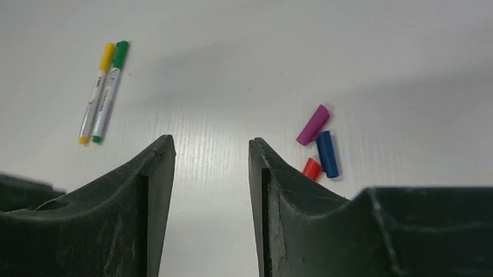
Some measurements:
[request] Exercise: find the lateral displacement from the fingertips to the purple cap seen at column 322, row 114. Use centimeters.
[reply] right 9.5 centimeters
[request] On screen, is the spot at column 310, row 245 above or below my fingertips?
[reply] below
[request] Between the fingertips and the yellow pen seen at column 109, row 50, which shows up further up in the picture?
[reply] the yellow pen seen at column 109, row 50
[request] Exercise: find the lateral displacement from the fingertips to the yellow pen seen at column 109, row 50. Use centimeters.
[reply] left 15.3 centimeters
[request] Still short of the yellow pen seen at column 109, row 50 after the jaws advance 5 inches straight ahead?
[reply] yes
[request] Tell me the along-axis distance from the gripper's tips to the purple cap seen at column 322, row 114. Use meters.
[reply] approx. 0.112 meters
